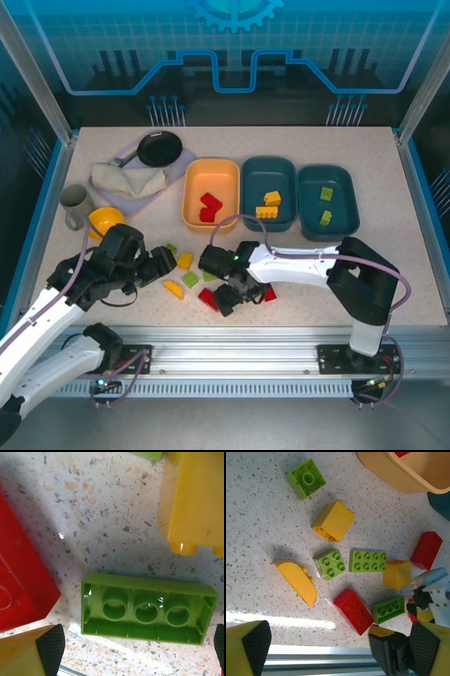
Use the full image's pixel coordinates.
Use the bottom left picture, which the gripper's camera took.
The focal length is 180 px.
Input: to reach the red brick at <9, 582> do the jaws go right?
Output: no
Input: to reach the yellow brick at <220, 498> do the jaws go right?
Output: yes
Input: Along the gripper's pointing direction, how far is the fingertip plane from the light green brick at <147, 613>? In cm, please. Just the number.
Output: 0.6
